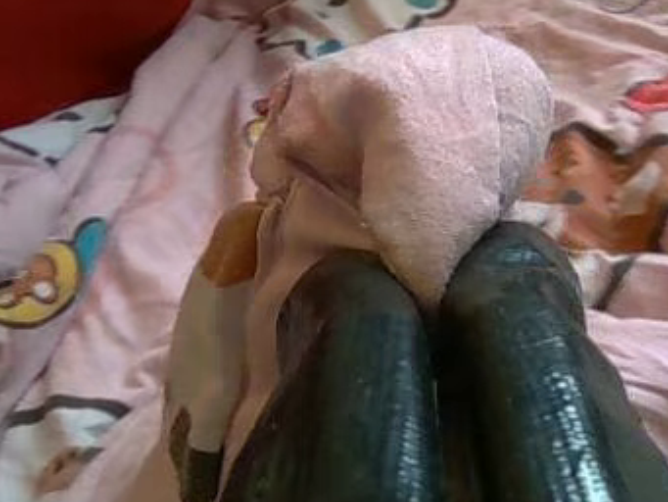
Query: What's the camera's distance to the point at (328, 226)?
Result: approximately 9.3 centimetres
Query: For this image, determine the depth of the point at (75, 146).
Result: approximately 57.6 centimetres
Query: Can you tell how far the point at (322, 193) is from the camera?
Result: approximately 9.5 centimetres
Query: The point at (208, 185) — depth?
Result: approximately 56.2 centimetres
